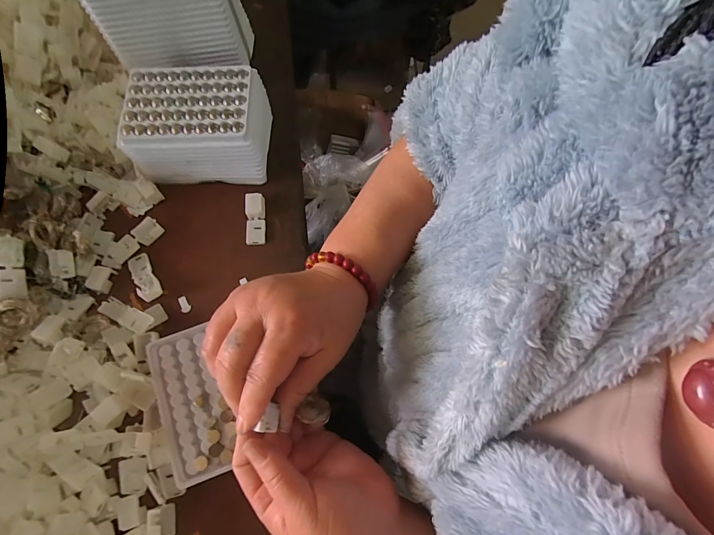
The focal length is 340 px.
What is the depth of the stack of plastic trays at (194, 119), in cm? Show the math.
Edge pixels: (118, 125), (272, 125)
Real size ≈ 16.3 cm
Size in the image = 272 - 118 = 154 px
Depth = focal length * real size / size in the image = 340 * 16.3 / 154 = 36.0 cm
